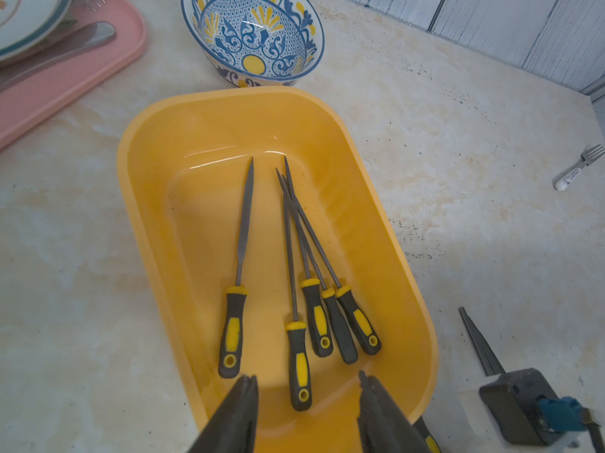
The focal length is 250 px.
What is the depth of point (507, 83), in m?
0.453
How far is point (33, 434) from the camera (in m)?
0.153
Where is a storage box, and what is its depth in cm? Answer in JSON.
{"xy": [156, 202], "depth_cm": 19.5}
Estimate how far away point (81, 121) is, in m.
0.203
